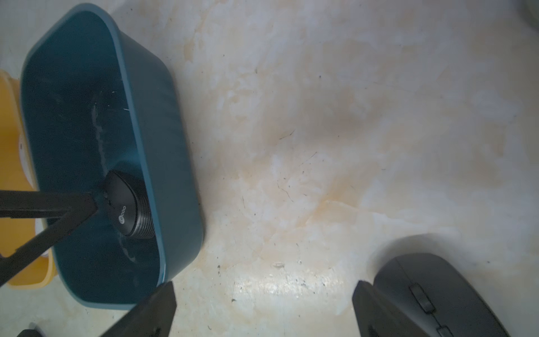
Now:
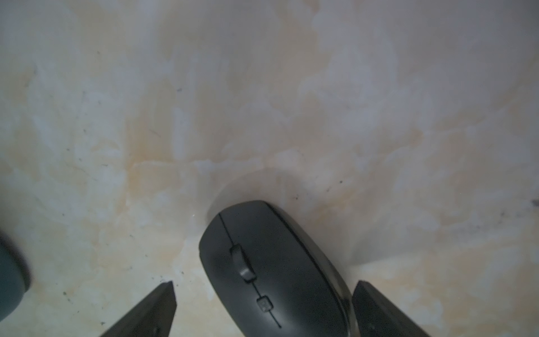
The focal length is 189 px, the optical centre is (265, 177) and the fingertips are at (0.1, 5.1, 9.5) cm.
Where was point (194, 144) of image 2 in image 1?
[379, 202]
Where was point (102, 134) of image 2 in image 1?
[314, 177]
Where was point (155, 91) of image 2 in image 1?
[366, 165]
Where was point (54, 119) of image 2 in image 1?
[286, 160]
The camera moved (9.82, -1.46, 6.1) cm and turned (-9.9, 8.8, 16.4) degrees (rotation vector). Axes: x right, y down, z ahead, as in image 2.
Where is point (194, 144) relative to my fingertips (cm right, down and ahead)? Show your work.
In image 1: (379, 202)
Lens distortion: small
Corrected for the turn = (379, 202) rotated by (9.9, -8.8, -16.4) degrees = (341, 142)
Shift in x = 341 - 194 = 147 px
Pixels from centre = 341 - 265 = 76 px
Depth = (focal length * move right - pixels from centre * move ahead) / shift = (189 * 9.82 - 76 * 6.1) / 147 = (1855.98 - 463.6) / 147 = 1392.38 / 147 = 9.5 cm
Right of the camera: about -3.6 cm
Down from the camera: about -1.5 cm
Offset = (right, down, depth) - fingertips = (-3.6, -1.5, 9.5) - (0.1, 5.1, 9.5) = (-3.7, -6.6, 0.0) cm
Between the fingers? no
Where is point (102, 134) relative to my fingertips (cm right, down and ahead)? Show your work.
In image 1: (314, 177)
Lens distortion: small
Corrected for the turn = (314, 177) rotated by (9.9, -8.8, -16.4) degrees = (278, 135)
Shift in x = 278 - 102 = 176 px
Pixels from centre = 278 - 265 = 13 px
Depth = (focal length * move right - pixels from centre * move ahead) / shift = (189 * 9.82 - 13 * 6.1) / 176 = (1855.98 - 79.3) / 176 = 1776.68 / 176 = 10.1 cm
Right of the camera: about -8.7 cm
Down from the camera: about -2.1 cm
Offset = (right, down, depth) - fingertips = (-8.7, -2.1, 10.1) - (0.1, 5.1, 9.5) = (-8.8, -7.2, 0.6) cm
Between the fingers? no
